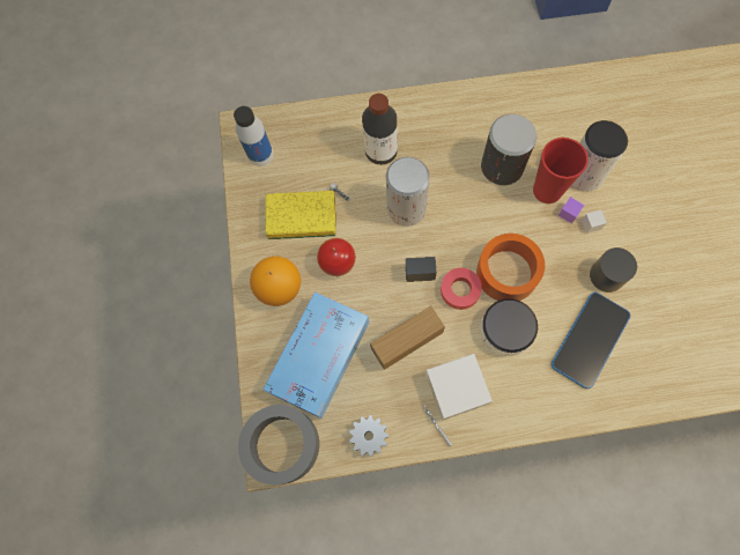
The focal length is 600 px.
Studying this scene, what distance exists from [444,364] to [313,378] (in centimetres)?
19.4

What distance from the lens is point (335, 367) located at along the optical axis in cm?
89.3

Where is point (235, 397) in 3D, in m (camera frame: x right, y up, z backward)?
(-0.379, -0.337, -1.718)

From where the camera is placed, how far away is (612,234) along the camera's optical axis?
38.57 inches

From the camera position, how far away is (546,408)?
0.898 metres

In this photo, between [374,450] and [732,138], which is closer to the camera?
[374,450]

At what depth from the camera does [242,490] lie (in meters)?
1.639

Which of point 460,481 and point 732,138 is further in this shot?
point 460,481

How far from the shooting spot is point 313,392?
34.77 inches

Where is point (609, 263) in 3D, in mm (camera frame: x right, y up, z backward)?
(369, 22, -907)

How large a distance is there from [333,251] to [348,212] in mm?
109

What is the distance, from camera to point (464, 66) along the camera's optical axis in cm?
202.9

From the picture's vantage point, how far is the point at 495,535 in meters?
1.571

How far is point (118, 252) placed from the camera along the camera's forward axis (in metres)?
1.871

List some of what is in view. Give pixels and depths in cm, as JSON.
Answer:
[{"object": "sponge", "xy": [300, 215], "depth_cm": 98.8}, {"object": "box", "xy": [458, 386], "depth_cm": 87.5}, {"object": "bottle", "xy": [379, 131], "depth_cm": 93.9}]

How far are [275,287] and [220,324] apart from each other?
3.072 ft

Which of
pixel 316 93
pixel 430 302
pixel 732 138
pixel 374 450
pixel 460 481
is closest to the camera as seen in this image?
pixel 374 450

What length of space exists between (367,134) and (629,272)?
46.2 centimetres
